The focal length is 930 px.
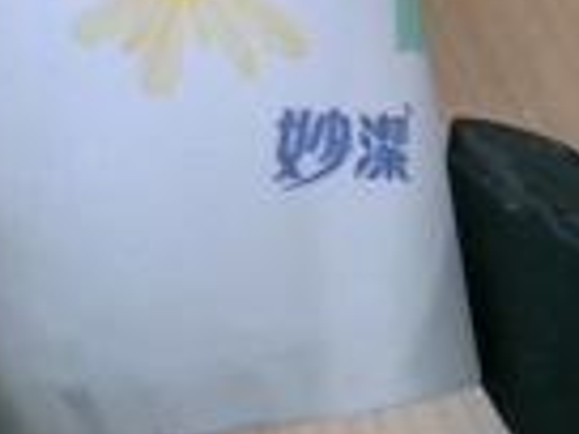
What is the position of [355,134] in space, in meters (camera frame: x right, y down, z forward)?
(0.005, -0.007, 0.076)

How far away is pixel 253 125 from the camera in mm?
73

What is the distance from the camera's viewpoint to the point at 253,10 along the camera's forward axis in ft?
0.234

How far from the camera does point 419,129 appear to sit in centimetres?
8.2

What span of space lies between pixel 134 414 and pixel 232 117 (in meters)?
0.025

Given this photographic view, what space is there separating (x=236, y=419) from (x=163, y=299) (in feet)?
0.036

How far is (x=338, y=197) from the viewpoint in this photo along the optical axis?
0.076 metres

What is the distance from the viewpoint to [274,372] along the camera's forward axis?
0.075 m

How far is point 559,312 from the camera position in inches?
3.14

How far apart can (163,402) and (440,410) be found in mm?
158

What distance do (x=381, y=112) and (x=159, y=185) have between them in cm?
1.9

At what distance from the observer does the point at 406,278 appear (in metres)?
0.081

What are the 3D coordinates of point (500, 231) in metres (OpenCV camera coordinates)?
(0.017, 0.001, 0.085)

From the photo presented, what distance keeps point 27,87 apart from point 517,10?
0.244 m

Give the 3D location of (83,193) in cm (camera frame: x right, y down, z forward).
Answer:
(-1.6, -0.2, 7.1)

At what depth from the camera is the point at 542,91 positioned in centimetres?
27.4

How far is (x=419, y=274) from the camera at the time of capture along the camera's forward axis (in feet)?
0.268

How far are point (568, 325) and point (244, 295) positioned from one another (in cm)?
2.5
